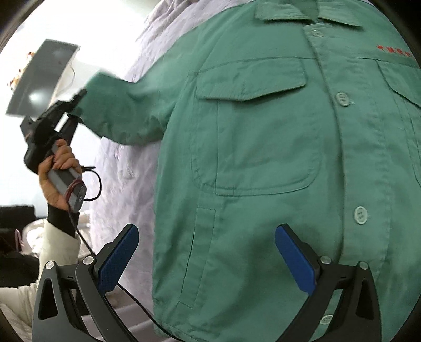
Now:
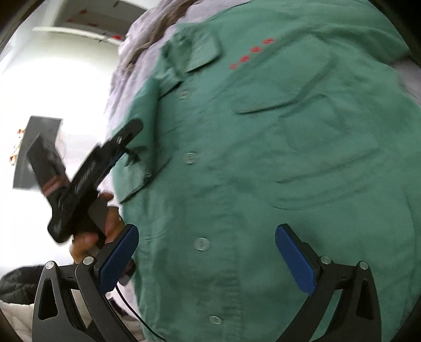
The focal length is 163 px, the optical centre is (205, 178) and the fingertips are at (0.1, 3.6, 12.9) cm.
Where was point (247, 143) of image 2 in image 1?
[400, 119]
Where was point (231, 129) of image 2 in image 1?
[385, 98]
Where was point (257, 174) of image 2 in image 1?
[409, 153]
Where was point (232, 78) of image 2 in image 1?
[382, 56]
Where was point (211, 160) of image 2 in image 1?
[371, 115]
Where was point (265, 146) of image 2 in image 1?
[413, 133]
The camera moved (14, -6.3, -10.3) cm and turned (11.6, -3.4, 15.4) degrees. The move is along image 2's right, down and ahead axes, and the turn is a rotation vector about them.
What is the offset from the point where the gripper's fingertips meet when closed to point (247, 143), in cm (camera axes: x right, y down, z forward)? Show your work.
Match in image 1: (400, 119)
Lens distortion: too large to triangulate
Depth by eye ≈ 16.6 cm
Right of the camera ≈ 4.4 cm
Down from the camera ≈ -3.8 cm
Offset = (right, down, depth) − fingertips = (4.4, -3.8, 16.6) − (0.1, 3.6, 12.9) = (4.3, -7.4, 3.7) cm
Between the fingers? no
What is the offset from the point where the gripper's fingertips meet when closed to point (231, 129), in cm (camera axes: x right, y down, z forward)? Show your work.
Match in image 1: (385, 98)
Lens distortion: too large to triangulate
Depth by eye ≈ 18.2 cm
Right of the camera ≈ 2.9 cm
Down from the camera ≈ -5.7 cm
Offset = (right, down, depth) − fingertips = (2.9, -5.7, 18.2) − (0.1, 3.6, 12.9) = (2.8, -9.3, 5.3) cm
Between the fingers? no
